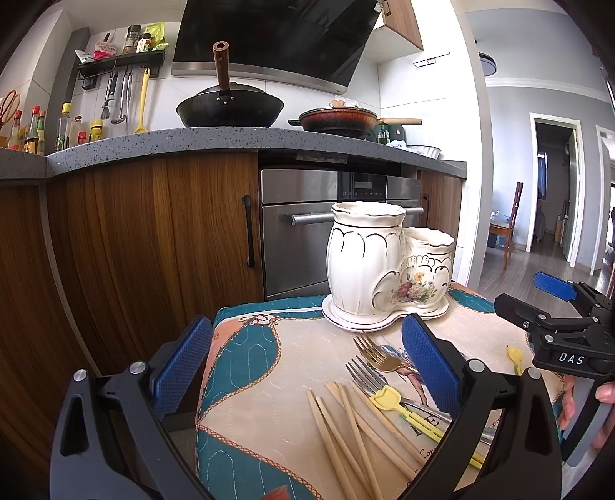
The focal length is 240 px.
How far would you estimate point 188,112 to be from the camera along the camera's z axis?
54.9 cm

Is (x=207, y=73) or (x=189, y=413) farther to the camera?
(x=207, y=73)

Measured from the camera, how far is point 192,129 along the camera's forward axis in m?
0.343

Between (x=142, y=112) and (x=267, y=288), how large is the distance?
842 mm

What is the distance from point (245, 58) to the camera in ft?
2.442

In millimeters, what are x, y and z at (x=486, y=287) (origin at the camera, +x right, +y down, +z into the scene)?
(1431, 277, 1447)

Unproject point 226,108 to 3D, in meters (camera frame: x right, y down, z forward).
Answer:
(-0.215, -0.395, 0.538)

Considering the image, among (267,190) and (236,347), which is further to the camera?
(267,190)

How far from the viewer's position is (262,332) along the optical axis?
0.272 m

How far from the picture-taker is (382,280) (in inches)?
9.29

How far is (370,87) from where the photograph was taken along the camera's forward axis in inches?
47.38

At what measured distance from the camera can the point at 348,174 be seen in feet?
1.899

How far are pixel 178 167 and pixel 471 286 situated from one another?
140.1 centimetres

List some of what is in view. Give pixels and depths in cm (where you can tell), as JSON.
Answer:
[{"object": "small cloth-covered table", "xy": [268, 369], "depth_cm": 21.9}, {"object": "cream ceramic two-pot utensil holder", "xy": [384, 273], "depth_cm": 23.4}, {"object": "silver fork", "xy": [364, 379], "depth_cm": 20.5}, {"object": "chair", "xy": [516, 202]}, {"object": "yellow plastic fork", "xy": [415, 415], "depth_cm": 14.8}, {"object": "gold fork", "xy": [379, 355], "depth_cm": 23.6}]

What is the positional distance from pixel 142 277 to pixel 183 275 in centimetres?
8.7

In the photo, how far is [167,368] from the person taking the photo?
0.220 ft

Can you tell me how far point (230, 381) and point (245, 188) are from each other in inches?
14.31

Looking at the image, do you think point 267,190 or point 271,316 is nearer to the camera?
point 271,316
